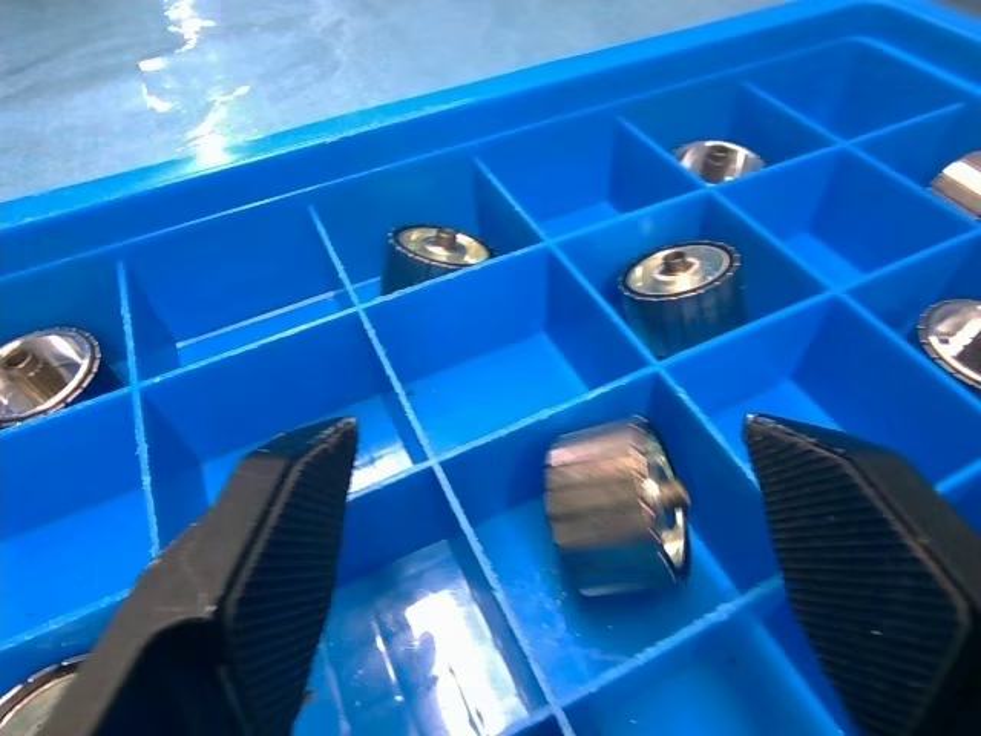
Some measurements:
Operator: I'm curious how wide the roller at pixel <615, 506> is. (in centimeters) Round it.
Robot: 3 cm.
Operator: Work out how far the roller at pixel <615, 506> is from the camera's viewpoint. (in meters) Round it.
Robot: 0.12 m.
